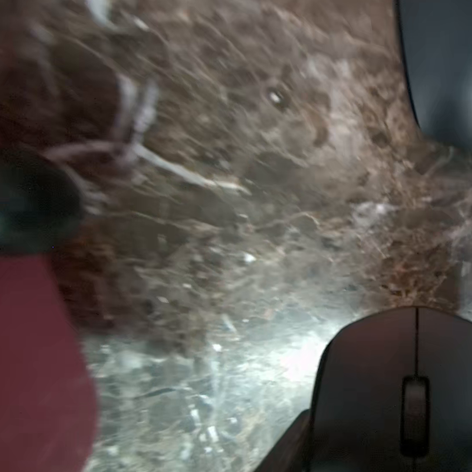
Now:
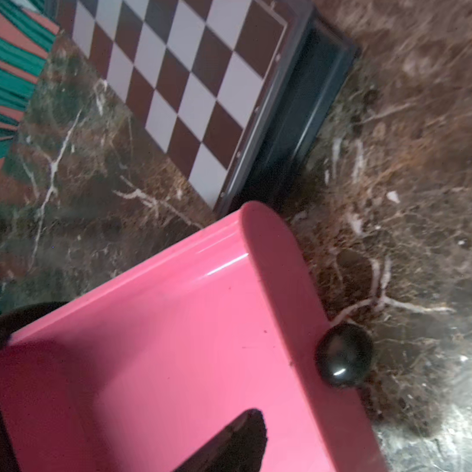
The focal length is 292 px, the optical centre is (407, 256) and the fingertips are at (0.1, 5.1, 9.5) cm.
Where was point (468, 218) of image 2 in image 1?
[291, 65]
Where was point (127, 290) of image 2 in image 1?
out of view
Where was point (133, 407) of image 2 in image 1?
out of view
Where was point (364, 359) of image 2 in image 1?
[50, 217]
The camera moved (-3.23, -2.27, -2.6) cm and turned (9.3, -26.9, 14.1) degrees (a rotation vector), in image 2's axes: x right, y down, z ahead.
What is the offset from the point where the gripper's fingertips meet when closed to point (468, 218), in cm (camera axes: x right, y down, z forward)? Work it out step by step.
In image 1: (291, 65)
Lens distortion: small, but non-square pixels can throw off triangulation
Depth ≈ 15.6 cm
Right of the camera = (x - centre x) * depth / focal length = (468 - 407) * 15.6 / 292 = 3.3 cm
Down from the camera = (y - centre y) * depth / focal length = (218 - 256) * 15.6 / 292 = -2.0 cm
From the fingertips = (right, down, depth) - fingertips = (3.3, -2.0, 15.6) - (0.1, 5.1, 9.5) = (3.2, -7.1, 6.1) cm
Is that point where the fingertips would close? no
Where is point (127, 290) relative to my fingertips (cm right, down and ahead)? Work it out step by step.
In image 1: out of view, so can't triangulate
Depth ≈ 16.5 cm
Right of the camera = (x - centre x) * depth / focal length = (127 - 407) * 16.5 / 292 = -15.8 cm
Down from the camera = (y - centre y) * depth / focal length = (290 - 256) * 16.5 / 292 = 1.9 cm
From the fingertips = (right, down, depth) - fingertips = (-15.8, 1.9, 16.5) - (0.1, 5.1, 9.5) = (-15.9, -3.2, 7.0) cm
Is that point where the fingertips would close? no
